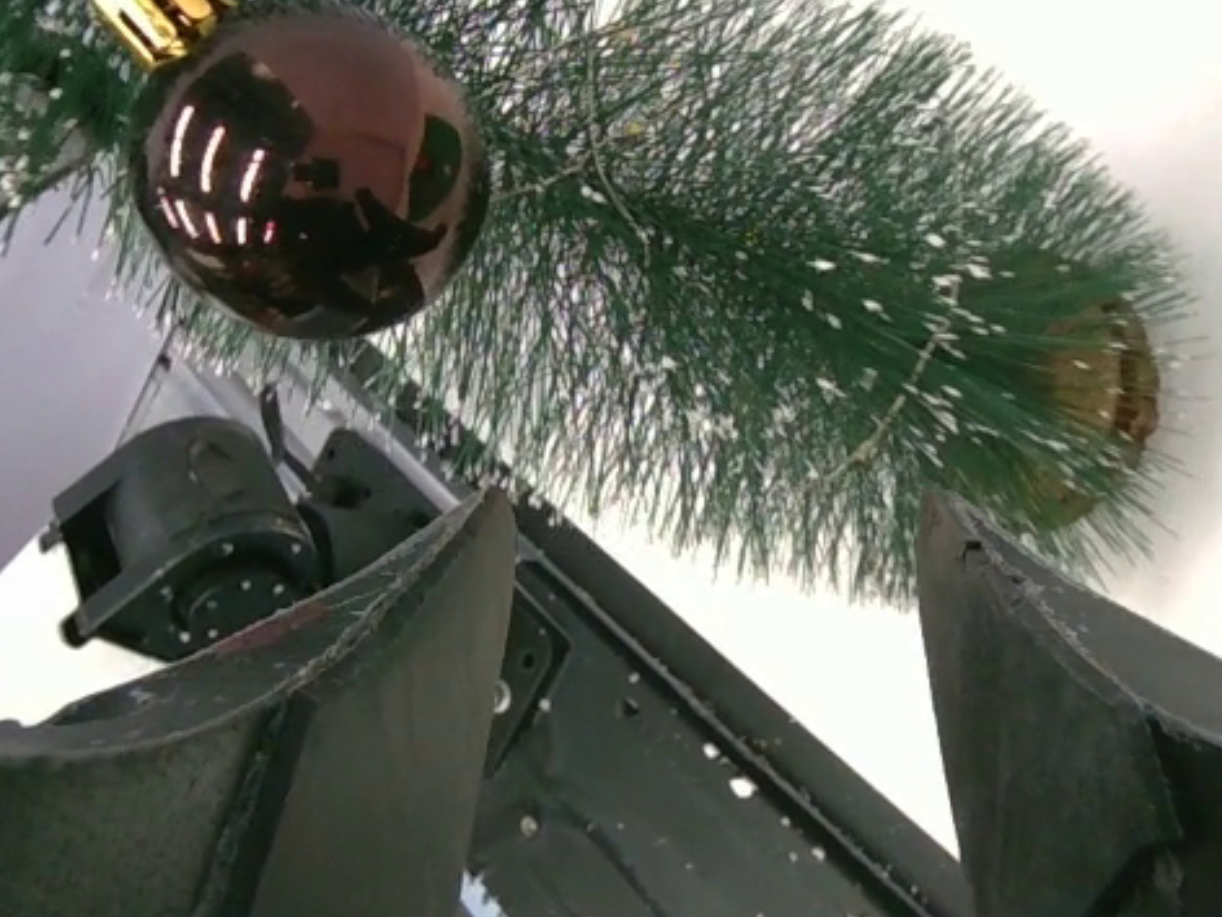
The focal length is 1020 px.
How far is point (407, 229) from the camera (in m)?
0.107
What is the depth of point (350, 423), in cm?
52.4
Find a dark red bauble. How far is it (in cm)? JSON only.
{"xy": [309, 161], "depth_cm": 10.0}
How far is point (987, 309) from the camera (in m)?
0.209
